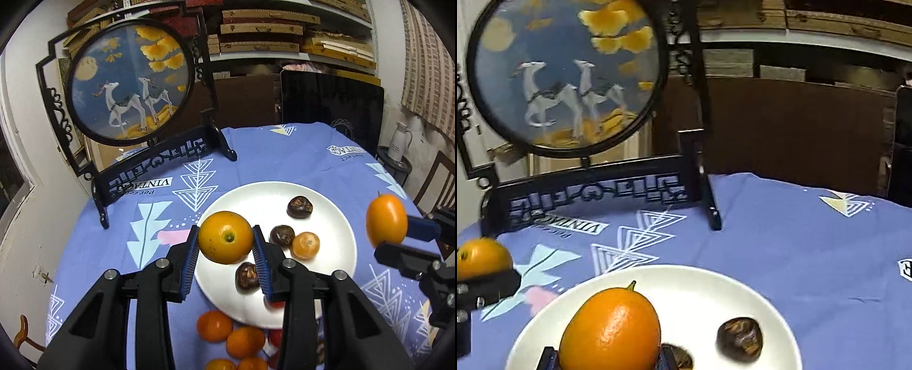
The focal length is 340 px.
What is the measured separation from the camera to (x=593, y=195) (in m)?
0.549

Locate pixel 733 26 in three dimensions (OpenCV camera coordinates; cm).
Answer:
(19.2, -55.5, 110.1)

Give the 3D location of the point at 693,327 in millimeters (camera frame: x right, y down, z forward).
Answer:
(12, 138, 318)

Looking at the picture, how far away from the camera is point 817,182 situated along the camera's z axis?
1.139 metres

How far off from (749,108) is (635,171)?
74.5cm

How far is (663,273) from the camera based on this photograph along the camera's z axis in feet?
1.190

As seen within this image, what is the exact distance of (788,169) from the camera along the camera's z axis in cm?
117.3

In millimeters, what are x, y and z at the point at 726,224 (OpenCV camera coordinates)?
(65, 58, 524)

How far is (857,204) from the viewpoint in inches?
22.14

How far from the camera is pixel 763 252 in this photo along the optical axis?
44.9 centimetres

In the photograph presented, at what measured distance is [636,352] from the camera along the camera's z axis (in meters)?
0.097

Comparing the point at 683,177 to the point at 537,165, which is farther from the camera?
the point at 537,165

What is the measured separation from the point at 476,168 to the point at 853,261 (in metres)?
0.585

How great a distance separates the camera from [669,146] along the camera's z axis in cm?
132.8

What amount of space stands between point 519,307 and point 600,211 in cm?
24.0

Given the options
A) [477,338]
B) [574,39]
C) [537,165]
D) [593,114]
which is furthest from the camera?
[537,165]

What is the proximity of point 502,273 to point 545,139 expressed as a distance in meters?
0.373

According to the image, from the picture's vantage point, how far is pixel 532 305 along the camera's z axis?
0.362 m

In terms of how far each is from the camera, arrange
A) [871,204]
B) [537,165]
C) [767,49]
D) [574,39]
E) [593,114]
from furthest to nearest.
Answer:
[537,165]
[767,49]
[871,204]
[593,114]
[574,39]

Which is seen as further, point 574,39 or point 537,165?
point 537,165

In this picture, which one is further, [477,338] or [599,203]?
[599,203]

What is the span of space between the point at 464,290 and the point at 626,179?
1.383 feet

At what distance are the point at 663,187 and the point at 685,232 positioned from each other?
93mm
